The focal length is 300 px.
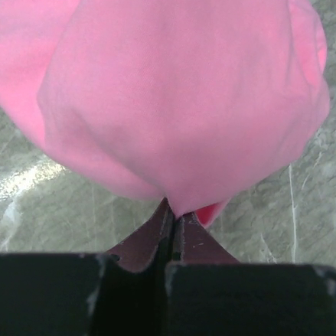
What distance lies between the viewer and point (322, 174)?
30.4cm

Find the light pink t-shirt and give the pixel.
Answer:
(177, 97)

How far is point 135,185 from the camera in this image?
0.142 metres

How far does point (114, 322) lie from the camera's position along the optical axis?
0.043 meters

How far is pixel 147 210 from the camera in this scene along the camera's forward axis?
268mm

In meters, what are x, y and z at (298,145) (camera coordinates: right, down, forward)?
(0.080, -0.014, 0.177)

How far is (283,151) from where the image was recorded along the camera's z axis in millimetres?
166

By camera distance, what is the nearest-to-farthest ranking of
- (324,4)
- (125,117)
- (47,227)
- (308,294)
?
(308,294) → (125,117) → (47,227) → (324,4)

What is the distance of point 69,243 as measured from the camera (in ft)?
0.834

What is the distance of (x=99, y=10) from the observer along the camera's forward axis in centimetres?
13.2

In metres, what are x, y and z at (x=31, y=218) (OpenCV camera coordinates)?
(-0.110, 0.040, 0.250)

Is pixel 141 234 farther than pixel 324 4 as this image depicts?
No

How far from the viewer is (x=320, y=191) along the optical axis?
0.993ft

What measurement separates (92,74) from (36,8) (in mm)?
75

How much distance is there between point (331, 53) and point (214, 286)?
14.19 inches

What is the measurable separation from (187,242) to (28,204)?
20.1 cm

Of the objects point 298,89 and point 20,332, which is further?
point 298,89

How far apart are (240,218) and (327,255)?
0.107m
